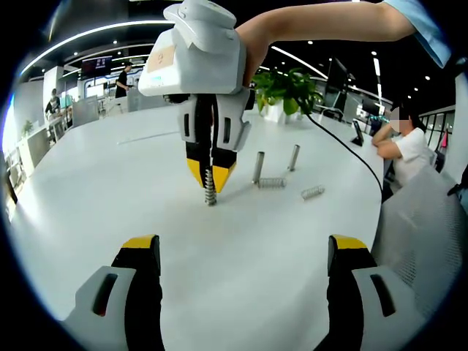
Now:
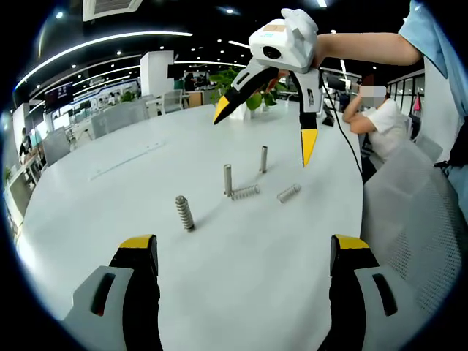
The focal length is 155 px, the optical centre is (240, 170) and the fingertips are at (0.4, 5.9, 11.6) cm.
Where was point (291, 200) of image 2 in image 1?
[313, 199]
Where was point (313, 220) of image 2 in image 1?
[330, 221]
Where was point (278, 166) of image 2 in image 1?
[305, 168]
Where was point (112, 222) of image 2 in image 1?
[131, 187]
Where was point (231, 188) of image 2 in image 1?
[259, 175]
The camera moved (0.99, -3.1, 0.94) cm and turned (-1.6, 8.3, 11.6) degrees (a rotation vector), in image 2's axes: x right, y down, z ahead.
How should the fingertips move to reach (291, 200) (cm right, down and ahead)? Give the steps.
In image 1: (313, 199)
Lens distortion: small
With the camera's turn undone = (313, 199) rotated by (1.6, -8.3, -11.6) degrees = (291, 181)
Shift in y = 181 - 200 = -19 px
Pixels from centre = 181 - 170 = 11 px
Depth = (focal length * move down - pixels from centre * move ahead) / shift = (155 * (-3.1) - 11 * 0.94) / (-19) = (-480.5 - 10.34) / (-19) = -490.84 / (-19) = 25.8 cm
Right of the camera: about 8.9 cm
Down from the camera: about 5.1 cm
Offset = (right, down, depth) - fingertips = (8.9, 5.1, 25.8) - (0.4, 5.9, 11.6) = (8.5, -0.8, 14.2) cm
Would closing now pinch that exact spot? no
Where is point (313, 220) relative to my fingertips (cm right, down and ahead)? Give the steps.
In image 1: (330, 221)
Lens distortion: significant, but it mostly cancels in the depth
With the camera's turn undone = (330, 221) rotated by (1.6, -8.3, -11.6) degrees = (309, 197)
Shift in y = 197 - 220 = -23 px
Pixels from centre = 197 - 170 = 27 px
Depth = (focal length * move down - pixels from centre * move ahead) / shift = (155 * (-3.1) - 27 * 0.94) / (-23) = (-480.5 - 25.38) / (-23) = -505.88 / (-23) = 22.0 cm
Right of the camera: about 11.7 cm
Down from the camera: about 7.9 cm
Offset = (right, down, depth) - fingertips = (11.7, 7.9, 22.0) - (0.4, 5.9, 11.6) = (11.3, 2.0, 10.4) cm
Would closing now pinch that exact spot? no
